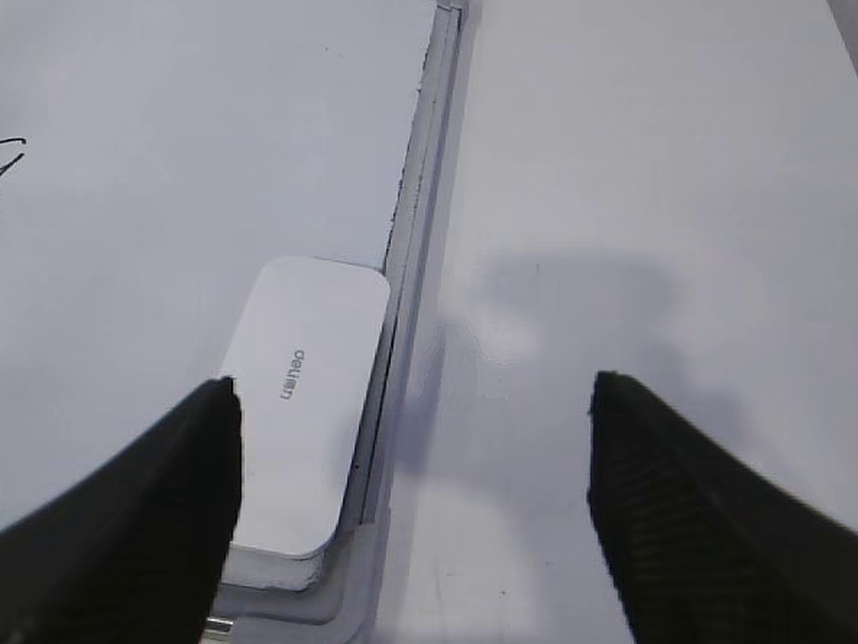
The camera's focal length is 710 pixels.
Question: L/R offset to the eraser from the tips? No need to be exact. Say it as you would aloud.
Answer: Left by forty-two millimetres.

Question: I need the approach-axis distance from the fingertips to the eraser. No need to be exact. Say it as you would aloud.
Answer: One hundred forty-three millimetres.

